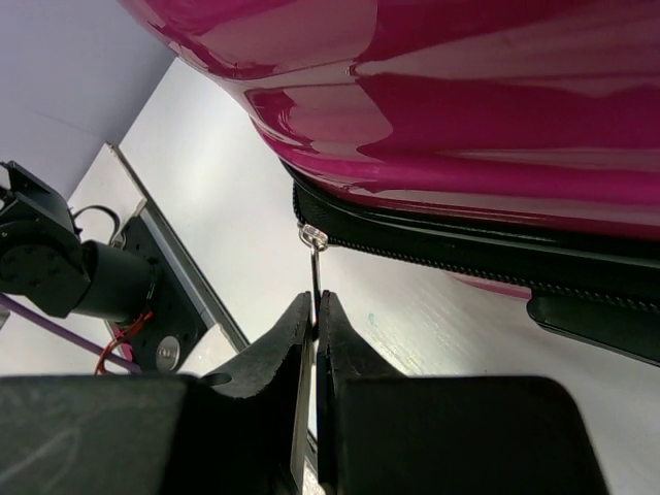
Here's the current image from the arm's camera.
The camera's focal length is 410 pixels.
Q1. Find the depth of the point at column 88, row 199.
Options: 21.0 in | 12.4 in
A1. 21.0 in

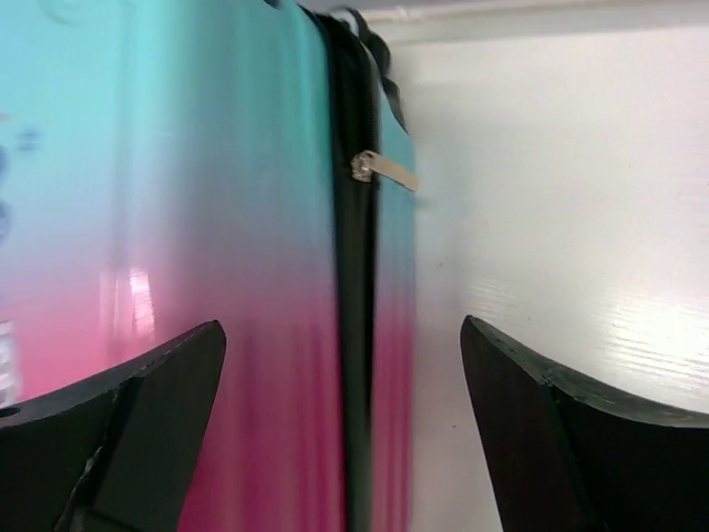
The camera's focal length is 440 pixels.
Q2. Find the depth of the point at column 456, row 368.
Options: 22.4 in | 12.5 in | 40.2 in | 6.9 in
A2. 12.5 in

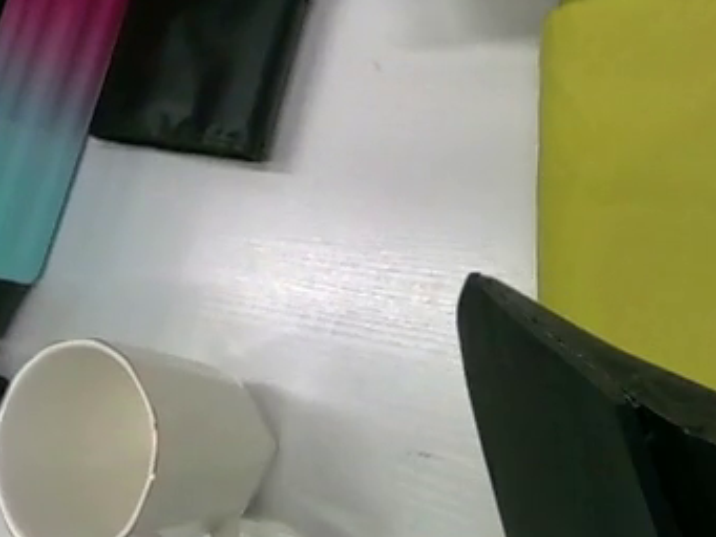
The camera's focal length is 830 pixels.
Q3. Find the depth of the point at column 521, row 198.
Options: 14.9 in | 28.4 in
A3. 14.9 in

